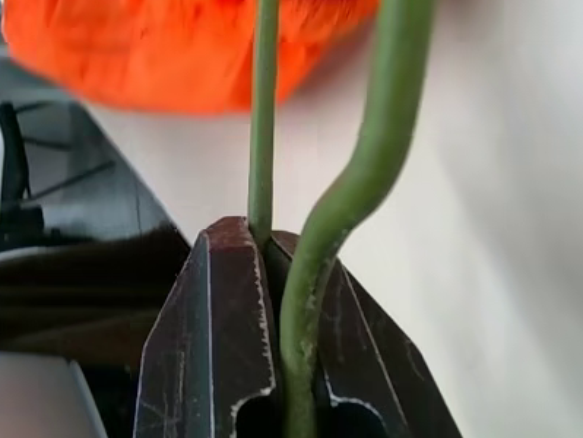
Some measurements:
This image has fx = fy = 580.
Which has the lower depth value, the spot at pixel <233, 257> or the spot at pixel <513, 57>? Tell me briefly. It looks like the spot at pixel <233, 257> is nearer.
Which is closer to where the photo was taken from, the spot at pixel <357, 218> or the spot at pixel <471, 356>? Tell me briefly. The spot at pixel <357, 218> is closest.
Which is nearer in depth, the spot at pixel <307, 359> or the spot at pixel <534, 224>? Tell me briefly. The spot at pixel <307, 359>, it seems.
Distance between the spot at pixel <534, 224> and the spot at pixel <471, 356> please
Report lengths in inches. Tell me briefly. approx 1.6 inches
What's the depth of the spot at pixel <519, 9> in this frame? Report lengths in inches. Tell me briefly. Maybe 5.6 inches.
